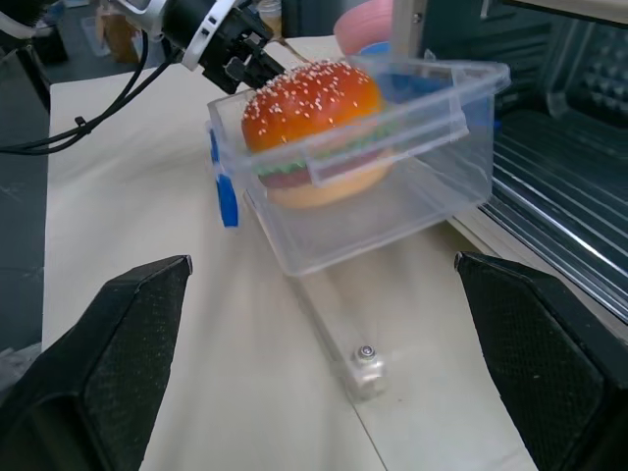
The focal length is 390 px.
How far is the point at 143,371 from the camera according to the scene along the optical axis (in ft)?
0.238

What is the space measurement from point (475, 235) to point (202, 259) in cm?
20.4

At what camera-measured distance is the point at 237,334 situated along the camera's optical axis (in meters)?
0.251

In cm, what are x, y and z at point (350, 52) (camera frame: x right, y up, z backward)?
(5.9, 25.8, -55.2)

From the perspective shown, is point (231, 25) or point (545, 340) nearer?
point (545, 340)

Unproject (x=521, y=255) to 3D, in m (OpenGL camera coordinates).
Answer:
(0.136, -0.014, -0.246)

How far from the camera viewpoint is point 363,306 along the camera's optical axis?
0.848ft

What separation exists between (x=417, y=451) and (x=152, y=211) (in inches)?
11.36

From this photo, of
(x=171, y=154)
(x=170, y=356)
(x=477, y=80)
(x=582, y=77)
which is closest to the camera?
(x=170, y=356)

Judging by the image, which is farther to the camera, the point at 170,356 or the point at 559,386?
the point at 170,356

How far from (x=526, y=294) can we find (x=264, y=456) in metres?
0.173

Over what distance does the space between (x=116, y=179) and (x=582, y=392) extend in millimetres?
426

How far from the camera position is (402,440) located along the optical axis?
0.646 ft

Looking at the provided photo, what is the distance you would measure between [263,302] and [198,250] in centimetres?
7.9

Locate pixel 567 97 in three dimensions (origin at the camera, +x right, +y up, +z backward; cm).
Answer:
(25.1, 13.2, -37.4)

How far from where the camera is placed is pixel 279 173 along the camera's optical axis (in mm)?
176

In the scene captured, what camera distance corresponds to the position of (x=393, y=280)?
27.3cm

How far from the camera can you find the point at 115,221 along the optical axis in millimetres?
349

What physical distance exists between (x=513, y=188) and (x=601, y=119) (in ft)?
0.494

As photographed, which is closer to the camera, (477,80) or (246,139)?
(477,80)

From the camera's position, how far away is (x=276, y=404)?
0.215 m

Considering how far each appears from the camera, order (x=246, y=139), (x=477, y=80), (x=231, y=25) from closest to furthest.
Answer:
(x=477, y=80) → (x=246, y=139) → (x=231, y=25)

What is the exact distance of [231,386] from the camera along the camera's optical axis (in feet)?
0.740
